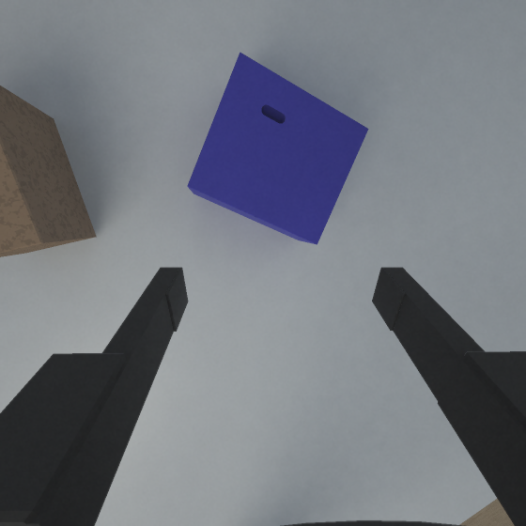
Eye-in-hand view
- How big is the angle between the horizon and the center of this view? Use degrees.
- 77°.
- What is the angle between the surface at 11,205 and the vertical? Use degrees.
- 90°.
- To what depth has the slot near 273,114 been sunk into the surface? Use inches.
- 0.5 in.
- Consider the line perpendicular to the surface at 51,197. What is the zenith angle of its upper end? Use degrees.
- 90°.
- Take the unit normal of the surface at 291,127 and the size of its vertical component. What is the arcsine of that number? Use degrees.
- 90°.
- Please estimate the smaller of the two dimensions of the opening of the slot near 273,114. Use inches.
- 0.3 in.
